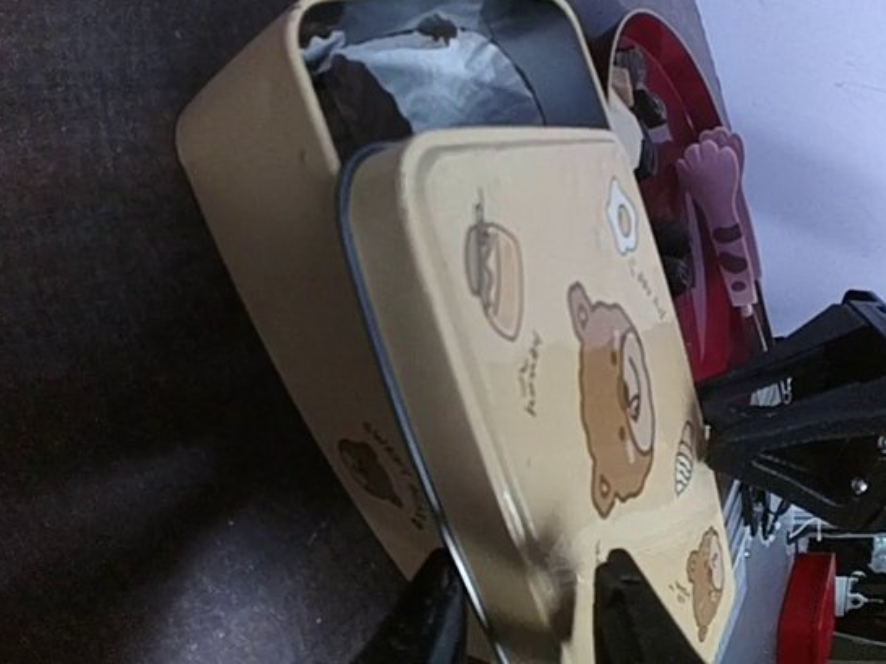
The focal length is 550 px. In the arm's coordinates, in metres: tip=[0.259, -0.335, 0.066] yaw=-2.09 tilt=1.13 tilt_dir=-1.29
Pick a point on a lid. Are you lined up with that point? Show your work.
Lid: at (502, 254)
Spot straight below the gripper: (530, 573)
Offset right in the image ≈ -0.016 m
Offset up in the image ≈ 0.058 m
Image right, in the arm's axes = (cos(yaw), sin(yaw)) = (cos(-2.09), sin(-2.09)) = (-0.496, -0.868)
Image up, in the arm's axes = (-sin(yaw), cos(yaw)) = (0.868, -0.496)
Move = offset right * image right + offset up * image up = -0.016 * (-0.496, -0.868) + 0.058 * (0.868, -0.496) = (0.058, -0.015) m
New position = tip + move = (0.259, -0.335) + (0.058, -0.015) = (0.317, -0.350) m
Length of the move = sqrt(0.058^2 + (-0.015)^2) = 0.060 m
Lined up (within 0.02 m)? 0.060 >= 0.02, so no
